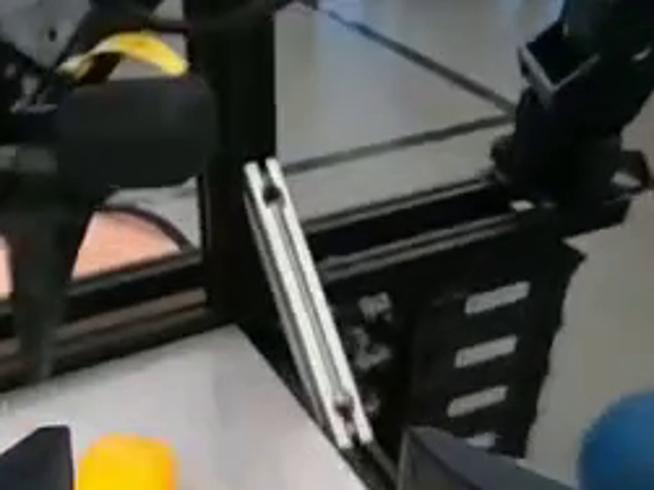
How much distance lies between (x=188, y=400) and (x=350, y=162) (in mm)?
1999

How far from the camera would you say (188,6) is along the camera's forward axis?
0.389m

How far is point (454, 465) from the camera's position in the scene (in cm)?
9.7

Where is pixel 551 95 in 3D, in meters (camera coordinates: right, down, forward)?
(0.132, -0.089, 0.560)

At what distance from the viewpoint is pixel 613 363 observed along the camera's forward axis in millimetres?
1760

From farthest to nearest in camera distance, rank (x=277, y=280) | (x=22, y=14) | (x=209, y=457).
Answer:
1. (x=277, y=280)
2. (x=209, y=457)
3. (x=22, y=14)

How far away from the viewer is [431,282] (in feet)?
1.783

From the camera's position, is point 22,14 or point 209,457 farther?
point 209,457

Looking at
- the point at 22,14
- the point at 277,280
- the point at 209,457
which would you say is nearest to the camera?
the point at 22,14

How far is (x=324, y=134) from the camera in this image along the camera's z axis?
2551 millimetres

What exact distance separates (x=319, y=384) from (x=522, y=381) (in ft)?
0.785

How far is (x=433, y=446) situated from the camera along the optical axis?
0.348 feet

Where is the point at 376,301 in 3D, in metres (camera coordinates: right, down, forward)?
(0.028, 0.035, 0.532)

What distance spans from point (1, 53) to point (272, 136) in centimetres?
20.6

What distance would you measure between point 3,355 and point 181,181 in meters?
0.251

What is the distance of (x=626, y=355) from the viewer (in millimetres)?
1779

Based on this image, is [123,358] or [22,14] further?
[123,358]

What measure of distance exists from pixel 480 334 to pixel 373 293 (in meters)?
0.094

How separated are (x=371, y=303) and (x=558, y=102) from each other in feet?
0.545

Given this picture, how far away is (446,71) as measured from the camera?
2.954m

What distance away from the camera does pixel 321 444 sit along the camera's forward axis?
0.405 m

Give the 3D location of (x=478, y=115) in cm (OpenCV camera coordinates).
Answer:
(42.7, -37.3, 267.1)
